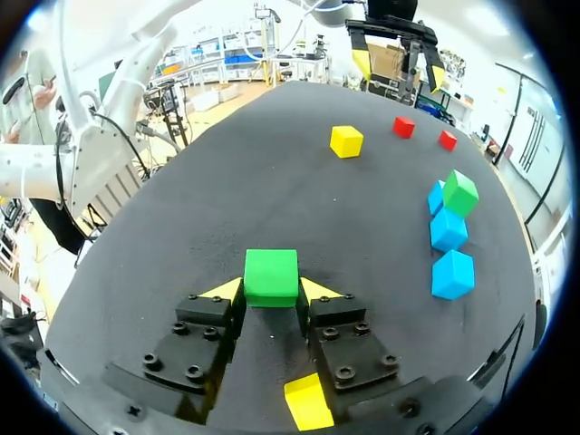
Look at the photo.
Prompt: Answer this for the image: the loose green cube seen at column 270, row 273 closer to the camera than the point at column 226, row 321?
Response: No

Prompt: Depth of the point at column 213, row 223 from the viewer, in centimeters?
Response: 16.1 centimeters

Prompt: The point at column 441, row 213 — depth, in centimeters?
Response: 13.4 centimeters

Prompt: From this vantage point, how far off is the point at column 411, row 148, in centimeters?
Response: 25.3 centimeters

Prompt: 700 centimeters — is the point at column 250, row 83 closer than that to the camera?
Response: Yes

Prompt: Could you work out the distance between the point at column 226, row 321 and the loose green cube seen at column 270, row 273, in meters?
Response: 0.043 meters

